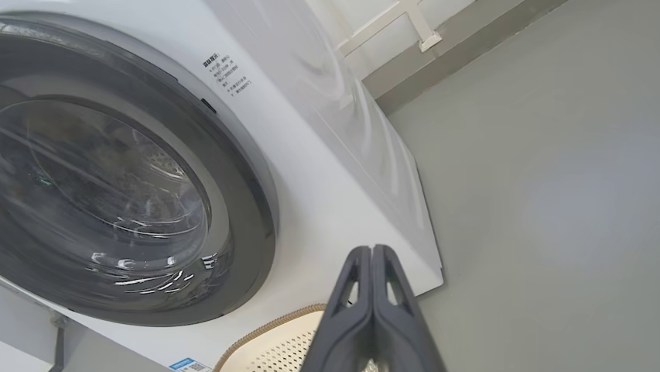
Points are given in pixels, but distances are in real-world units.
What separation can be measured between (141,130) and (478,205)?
0.554 metres

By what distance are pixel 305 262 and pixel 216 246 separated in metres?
0.128

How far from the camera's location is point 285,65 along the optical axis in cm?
45.5

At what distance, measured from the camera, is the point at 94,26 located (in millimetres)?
376

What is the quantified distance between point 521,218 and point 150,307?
59.9 centimetres

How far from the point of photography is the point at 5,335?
1.434 metres

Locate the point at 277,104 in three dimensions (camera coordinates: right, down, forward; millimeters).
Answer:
(-56, -87, 418)

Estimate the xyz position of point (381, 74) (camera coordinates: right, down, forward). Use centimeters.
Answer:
(16.7, -35.8, 123.3)

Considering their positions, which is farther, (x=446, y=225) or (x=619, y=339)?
(x=446, y=225)

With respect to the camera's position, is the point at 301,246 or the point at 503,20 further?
the point at 503,20

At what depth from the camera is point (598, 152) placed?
1.961ft

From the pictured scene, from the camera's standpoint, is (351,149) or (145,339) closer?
(351,149)

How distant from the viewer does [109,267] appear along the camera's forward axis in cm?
59.6

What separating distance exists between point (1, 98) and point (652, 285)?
2.492ft

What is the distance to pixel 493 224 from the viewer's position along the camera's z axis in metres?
0.639

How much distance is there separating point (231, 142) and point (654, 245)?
0.525 meters

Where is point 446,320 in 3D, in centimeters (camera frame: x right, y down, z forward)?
(17.7, 20.6, 57.0)

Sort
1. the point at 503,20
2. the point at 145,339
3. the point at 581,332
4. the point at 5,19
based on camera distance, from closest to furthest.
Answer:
the point at 5,19 < the point at 581,332 < the point at 145,339 < the point at 503,20

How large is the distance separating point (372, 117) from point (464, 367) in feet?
1.416

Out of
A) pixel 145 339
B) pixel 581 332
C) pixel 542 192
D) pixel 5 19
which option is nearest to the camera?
pixel 5 19

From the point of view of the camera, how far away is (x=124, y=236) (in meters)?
0.587

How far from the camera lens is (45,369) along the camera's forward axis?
4.813ft

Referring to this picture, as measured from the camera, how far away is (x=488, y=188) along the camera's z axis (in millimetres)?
707
